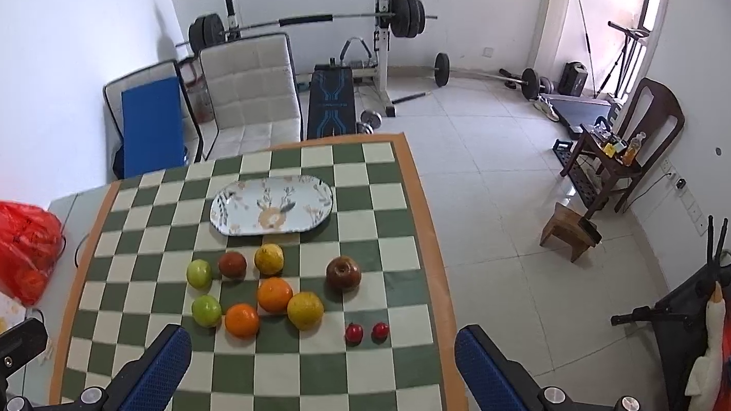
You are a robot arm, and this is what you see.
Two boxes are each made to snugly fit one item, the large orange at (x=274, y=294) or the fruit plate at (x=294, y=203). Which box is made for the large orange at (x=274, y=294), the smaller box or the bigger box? The smaller box
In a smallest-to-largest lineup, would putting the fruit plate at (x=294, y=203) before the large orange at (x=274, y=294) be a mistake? Yes
